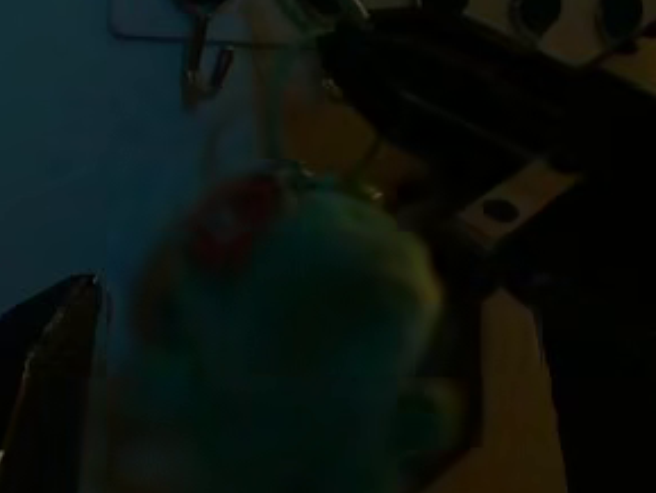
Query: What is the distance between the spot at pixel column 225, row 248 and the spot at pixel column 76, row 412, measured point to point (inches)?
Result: The distance separating the spot at pixel column 225, row 248 and the spot at pixel column 76, row 412 is roughly 4.7 inches.
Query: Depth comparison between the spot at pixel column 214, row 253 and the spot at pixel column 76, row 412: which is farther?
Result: From the camera's viewpoint, the farther of the spot at pixel column 214, row 253 and the spot at pixel column 76, row 412 is the spot at pixel column 214, row 253.
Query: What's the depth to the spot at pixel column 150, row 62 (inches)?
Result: The camera sees the spot at pixel column 150, row 62 at a depth of 9.4 inches.
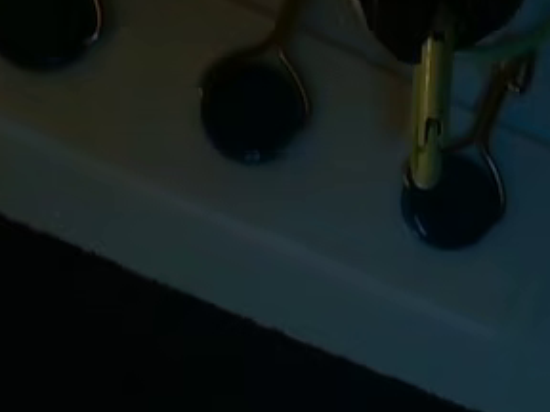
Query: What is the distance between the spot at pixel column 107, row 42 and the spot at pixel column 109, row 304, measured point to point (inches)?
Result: The distance separating the spot at pixel column 107, row 42 and the spot at pixel column 109, row 304 is roughly 2.1 inches.
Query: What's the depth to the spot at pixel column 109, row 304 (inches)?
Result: The camera sees the spot at pixel column 109, row 304 at a depth of 6.4 inches.
